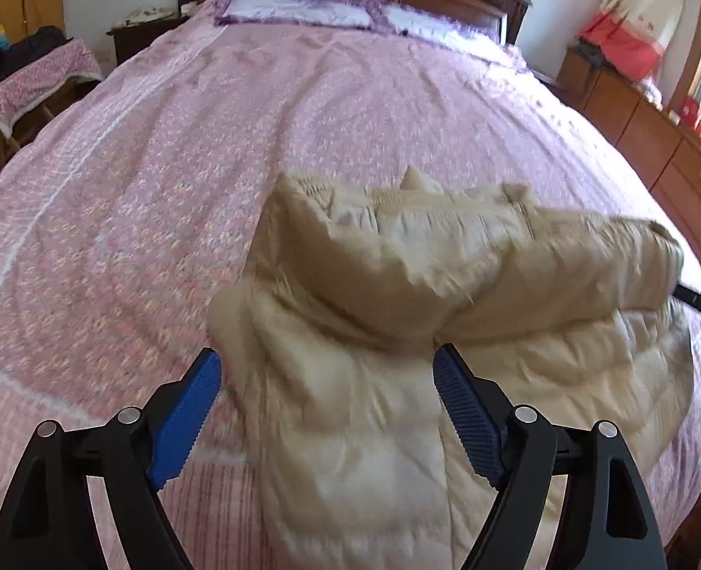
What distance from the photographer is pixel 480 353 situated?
202 millimetres

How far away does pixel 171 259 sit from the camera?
0.23 meters

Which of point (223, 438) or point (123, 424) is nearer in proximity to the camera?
point (123, 424)

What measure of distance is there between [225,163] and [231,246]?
5.12 inches

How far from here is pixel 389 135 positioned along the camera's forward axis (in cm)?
41.1

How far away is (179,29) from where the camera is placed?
29.62 inches

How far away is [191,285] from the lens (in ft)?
0.71

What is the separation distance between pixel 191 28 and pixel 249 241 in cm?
110.6

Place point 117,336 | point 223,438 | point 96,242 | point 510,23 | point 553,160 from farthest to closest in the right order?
point 510,23
point 553,160
point 96,242
point 117,336
point 223,438

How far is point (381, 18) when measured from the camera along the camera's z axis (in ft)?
3.49

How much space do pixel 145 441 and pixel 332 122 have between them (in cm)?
43.7

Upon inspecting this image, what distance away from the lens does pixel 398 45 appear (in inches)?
33.95

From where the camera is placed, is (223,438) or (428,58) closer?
(223,438)

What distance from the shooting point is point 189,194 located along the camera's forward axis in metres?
0.28

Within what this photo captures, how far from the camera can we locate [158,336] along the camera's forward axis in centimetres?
18.6

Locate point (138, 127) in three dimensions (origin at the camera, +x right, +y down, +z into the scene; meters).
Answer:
(-0.302, -0.225, 0.345)

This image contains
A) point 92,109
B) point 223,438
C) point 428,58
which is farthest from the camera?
point 428,58

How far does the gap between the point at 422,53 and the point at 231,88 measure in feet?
2.43

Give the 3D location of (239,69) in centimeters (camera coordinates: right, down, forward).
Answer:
(-22.8, -45.6, 53.5)

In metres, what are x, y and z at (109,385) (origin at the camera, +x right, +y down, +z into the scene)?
(-0.155, 0.068, 0.158)

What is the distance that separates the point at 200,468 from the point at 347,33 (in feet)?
4.02

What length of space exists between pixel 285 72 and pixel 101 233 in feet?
1.64

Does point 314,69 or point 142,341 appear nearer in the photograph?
point 142,341
